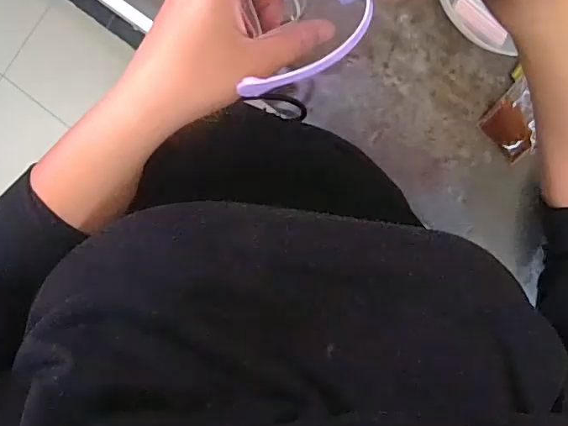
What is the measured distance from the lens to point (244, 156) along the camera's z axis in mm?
521

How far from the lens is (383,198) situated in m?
0.485

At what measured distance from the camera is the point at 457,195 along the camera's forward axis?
557mm

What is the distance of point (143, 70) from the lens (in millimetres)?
278

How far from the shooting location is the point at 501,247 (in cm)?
57.2

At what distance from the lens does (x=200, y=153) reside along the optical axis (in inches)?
20.59

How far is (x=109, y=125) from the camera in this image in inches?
11.18
